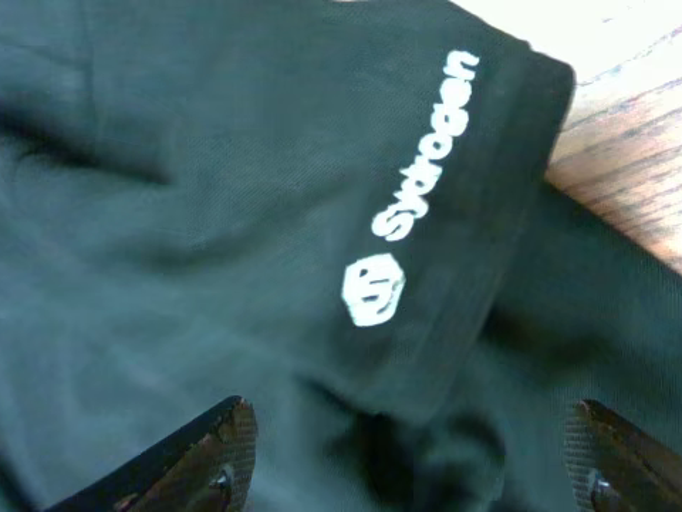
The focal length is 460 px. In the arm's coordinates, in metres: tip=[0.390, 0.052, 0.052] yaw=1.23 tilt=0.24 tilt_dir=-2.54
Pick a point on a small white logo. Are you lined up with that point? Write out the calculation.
Small white logo: at (374, 276)
Where the gripper would land: (442, 318)
Error right in the image ≈ -0.021 m
Error up in the image ≈ 0.013 m
Image right, in the arm's axes = (cos(yaw), sin(yaw)) = (cos(1.23), sin(1.23)) = (0.334, 0.942)
Image up, in the arm's axes = (-sin(yaw), cos(yaw)) = (-0.942, 0.334)
Move = error right * image right + error up * image up = -0.021 * (0.334, 0.942) + 0.013 * (-0.942, 0.334) = (-0.019, -0.015) m
Target = tip + move = (0.390, 0.052) + (-0.019, -0.015) = (0.371, 0.037) m
Length of the move = sqrt((-0.019)^2 + (-0.015)^2) = 0.024 m
Lined up (within 0.02 m)? 0.024 >= 0.02, so no
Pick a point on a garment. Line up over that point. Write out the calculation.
Garment: at (235, 155)
Where the gripper would land: (442, 318)
Error right in the image ≈ -0.071 m
Error up in the image ≈ 0.049 m
Image right, in the arm's axes = (cos(yaw), sin(yaw)) = (cos(1.23), sin(1.23)) = (0.334, 0.942)
Image up, in the arm's axes = (-sin(yaw), cos(yaw)) = (-0.942, 0.334)
Move = error right * image right + error up * image up = -0.071 * (0.334, 0.942) + 0.049 * (-0.942, 0.334) = (-0.070, -0.051) m
Target = tip + move = (0.390, 0.052) + (-0.070, -0.051) = (0.320, 0.001) m
Length of the move = sqrt((-0.070)^2 + (-0.051)^2) = 0.087 m
Already lined up (within 0.02 m)? 0.087 >= 0.02, so no
